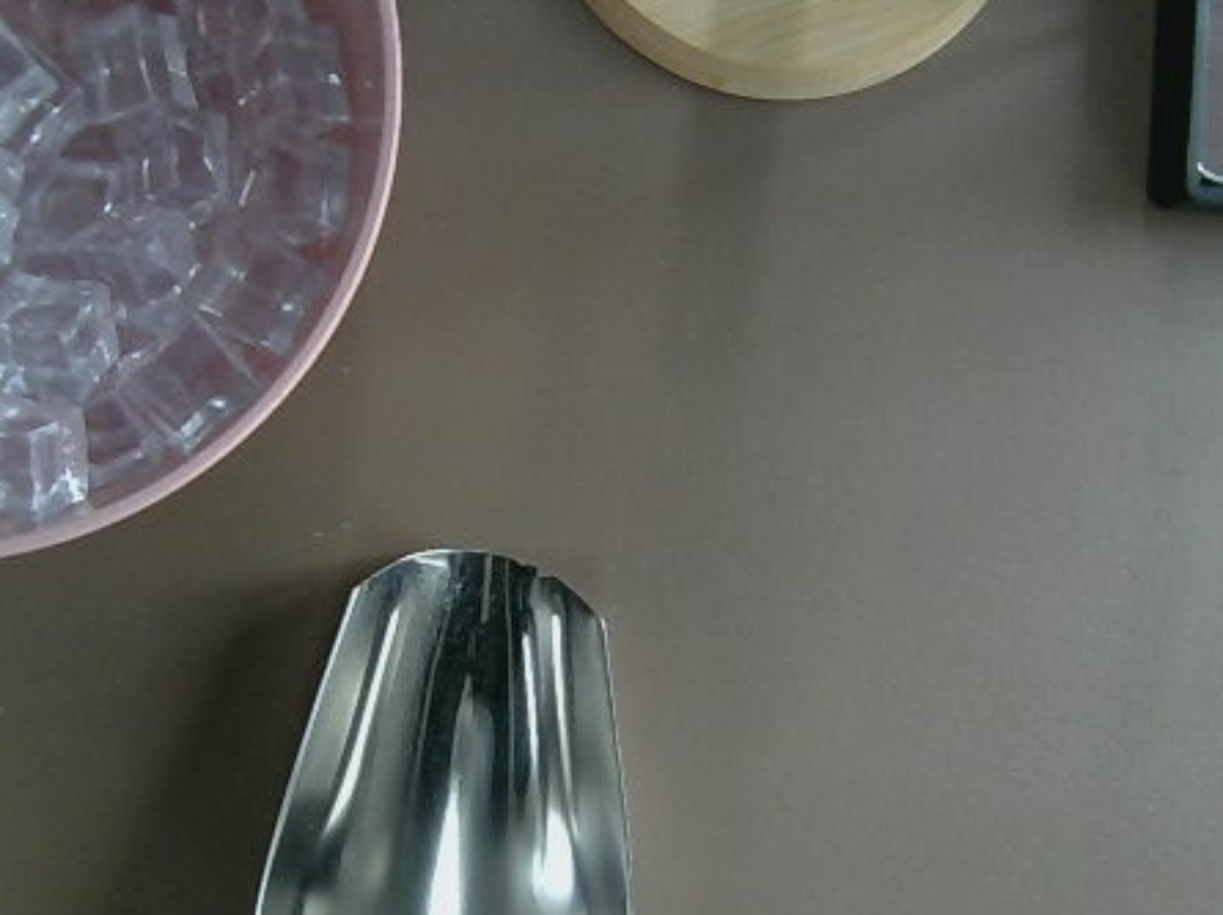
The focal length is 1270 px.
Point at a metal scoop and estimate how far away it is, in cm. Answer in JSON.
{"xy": [441, 908], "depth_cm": 34.6}
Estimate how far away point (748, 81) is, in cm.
36.3
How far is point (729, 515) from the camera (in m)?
0.37
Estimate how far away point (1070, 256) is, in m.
0.38
